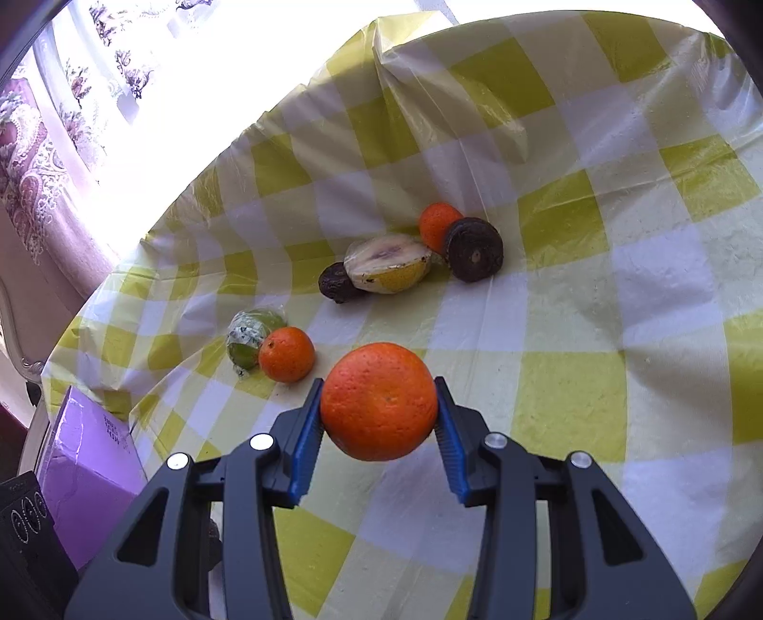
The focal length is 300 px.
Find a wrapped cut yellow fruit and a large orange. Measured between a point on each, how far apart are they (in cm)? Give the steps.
Wrapped cut yellow fruit: at (389, 263), depth ≈ 19.5 cm
Large orange: at (379, 401), depth ≈ 9.1 cm
Difference across the image ≈ 6.1 cm
Depth difference = 19.5 - 9.1 = 10.4 cm
Total distance = √(difference across the image² + depth difference²) = √(6.1² + 10.4²) = 12.1 cm
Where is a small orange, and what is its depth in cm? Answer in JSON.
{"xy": [437, 222], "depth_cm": 18.9}
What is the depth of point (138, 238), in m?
0.397
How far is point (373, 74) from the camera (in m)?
0.163
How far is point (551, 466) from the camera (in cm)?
6.8
